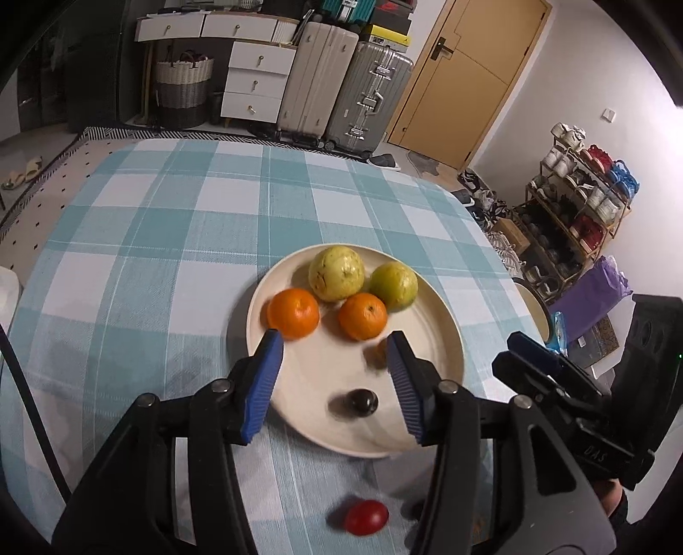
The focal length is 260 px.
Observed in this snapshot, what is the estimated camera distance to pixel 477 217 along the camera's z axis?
4.726 ft

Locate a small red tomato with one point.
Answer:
(366, 518)

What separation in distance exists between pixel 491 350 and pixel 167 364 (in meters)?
0.343

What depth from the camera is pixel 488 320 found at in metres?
0.307

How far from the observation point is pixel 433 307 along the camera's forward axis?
0.263 meters

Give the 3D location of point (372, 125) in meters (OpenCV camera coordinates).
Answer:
(0.229, -0.852, 1.408)

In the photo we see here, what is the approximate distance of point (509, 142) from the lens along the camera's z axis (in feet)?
5.812

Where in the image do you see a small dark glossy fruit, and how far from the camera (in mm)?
[362, 401], 174 mm

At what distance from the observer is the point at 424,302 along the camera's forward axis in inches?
10.58

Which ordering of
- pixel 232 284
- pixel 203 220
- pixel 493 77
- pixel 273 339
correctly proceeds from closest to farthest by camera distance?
pixel 273 339
pixel 232 284
pixel 203 220
pixel 493 77

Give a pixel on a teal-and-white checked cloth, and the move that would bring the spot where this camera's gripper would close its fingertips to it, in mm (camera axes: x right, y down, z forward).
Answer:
(171, 239), offset (-168, -63, 102)

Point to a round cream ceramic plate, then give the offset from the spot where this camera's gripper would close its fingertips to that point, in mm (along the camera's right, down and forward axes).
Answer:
(444, 337), offset (112, 37, 114)

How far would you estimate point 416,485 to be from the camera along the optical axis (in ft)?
0.499

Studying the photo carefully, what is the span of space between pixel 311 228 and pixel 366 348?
0.513 ft

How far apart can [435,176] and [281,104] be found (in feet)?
4.204

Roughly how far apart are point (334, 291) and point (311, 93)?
142.6 centimetres

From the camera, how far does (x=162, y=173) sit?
29.0cm

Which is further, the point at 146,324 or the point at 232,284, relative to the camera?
the point at 232,284

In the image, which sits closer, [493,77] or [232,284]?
[232,284]

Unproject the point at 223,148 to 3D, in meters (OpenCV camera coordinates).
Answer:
(-0.182, -0.193, 0.370)

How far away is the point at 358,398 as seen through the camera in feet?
0.579
